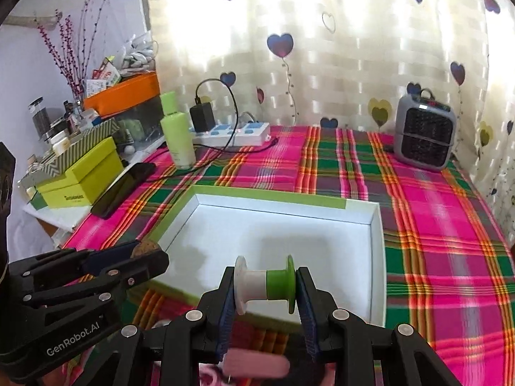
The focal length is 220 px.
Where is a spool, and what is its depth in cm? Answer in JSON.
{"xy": [253, 285], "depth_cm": 10.7}
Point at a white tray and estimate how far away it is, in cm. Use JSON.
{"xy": [332, 235], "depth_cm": 23.9}
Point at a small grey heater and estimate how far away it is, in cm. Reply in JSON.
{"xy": [425, 136], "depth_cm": 28.1}
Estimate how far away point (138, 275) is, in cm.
12.1
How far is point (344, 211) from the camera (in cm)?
24.1
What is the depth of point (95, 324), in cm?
6.5
